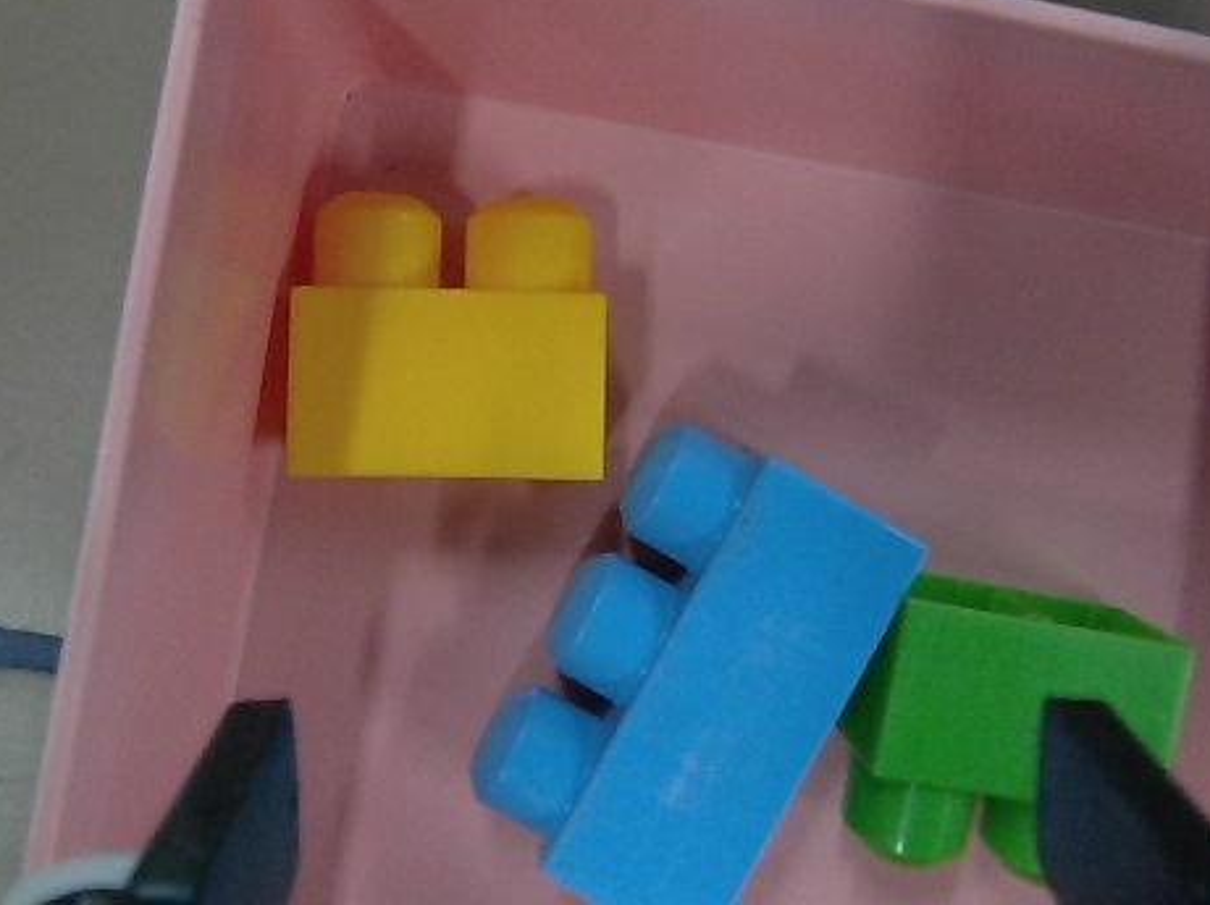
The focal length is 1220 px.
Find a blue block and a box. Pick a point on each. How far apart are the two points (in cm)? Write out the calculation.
Blue block: at (728, 667), depth ≈ 24.3 cm
Box: at (1051, 276), depth ≈ 28.8 cm
Gap in the image plane ≈ 11.3 cm
Depth gap = 28.8 − 24.3 = 4.5 cm
Straight-line distance = √(gap in the image plane² + depth gap²) = √(11.3² + 4.5²) = 12.2 cm
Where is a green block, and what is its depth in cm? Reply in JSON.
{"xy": [946, 709], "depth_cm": 24.6}
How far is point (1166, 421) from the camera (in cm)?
29.0
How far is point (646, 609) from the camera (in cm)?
24.7
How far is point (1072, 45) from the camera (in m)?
0.19
